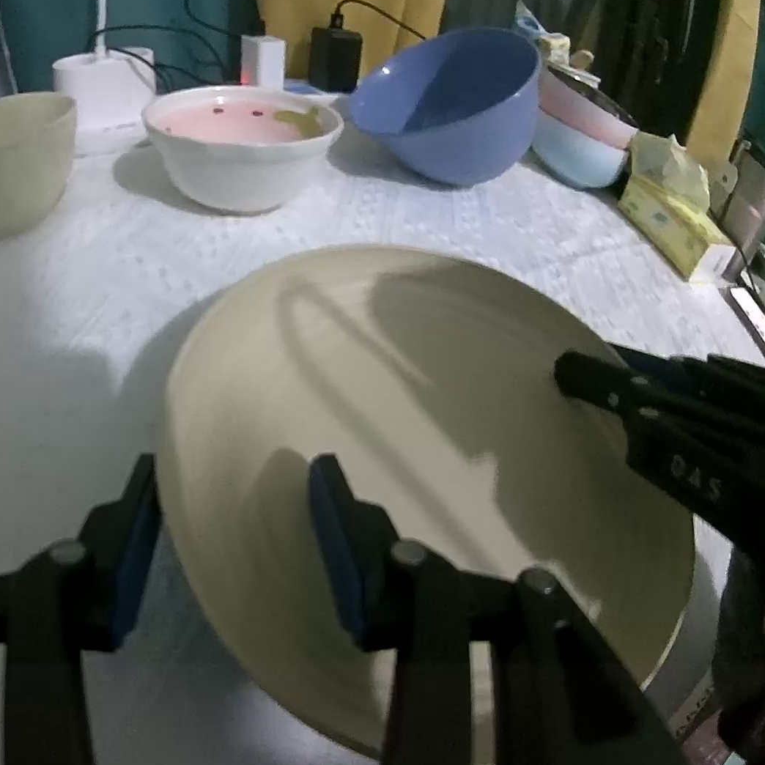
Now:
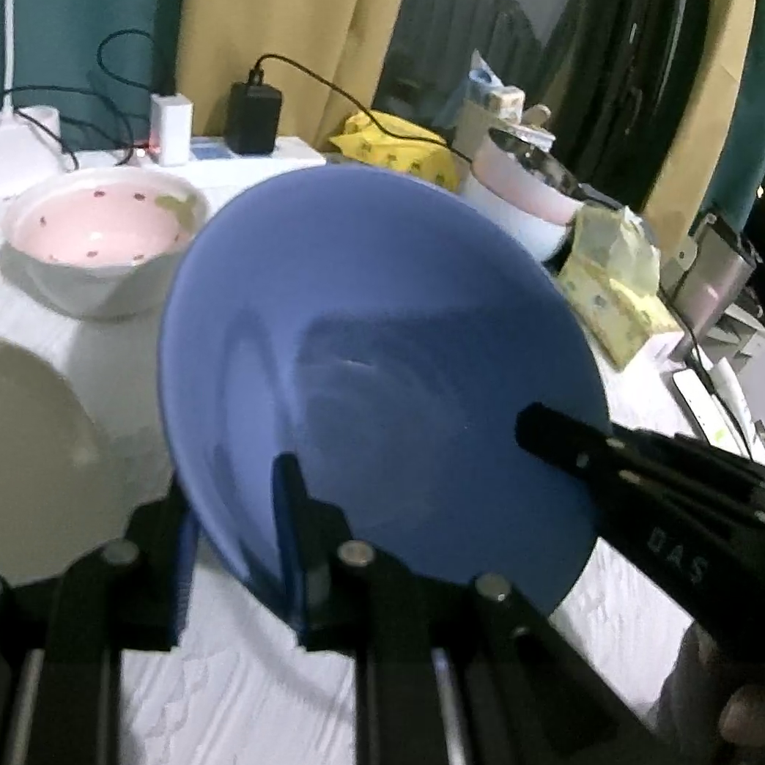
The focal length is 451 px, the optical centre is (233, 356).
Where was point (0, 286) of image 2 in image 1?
[122, 196]
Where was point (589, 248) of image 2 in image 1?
[646, 169]
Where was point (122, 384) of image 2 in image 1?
hidden
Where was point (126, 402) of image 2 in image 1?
hidden
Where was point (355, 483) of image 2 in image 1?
[517, 328]
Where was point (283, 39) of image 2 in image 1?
out of view
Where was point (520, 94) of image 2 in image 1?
[566, 39]
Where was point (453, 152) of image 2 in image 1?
hidden
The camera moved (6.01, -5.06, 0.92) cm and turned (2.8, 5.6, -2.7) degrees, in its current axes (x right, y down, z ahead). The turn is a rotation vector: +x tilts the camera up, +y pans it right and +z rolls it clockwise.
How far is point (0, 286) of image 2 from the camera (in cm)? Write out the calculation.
Same point in image 1: (122, 196)
Lens distortion: too large to triangulate
Estimated depth ≈ 26.9 cm
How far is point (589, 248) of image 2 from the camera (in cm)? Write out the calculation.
Same point in image 1: (646, 169)
Lens distortion: too large to triangulate
Estimated depth ≈ 30.0 cm
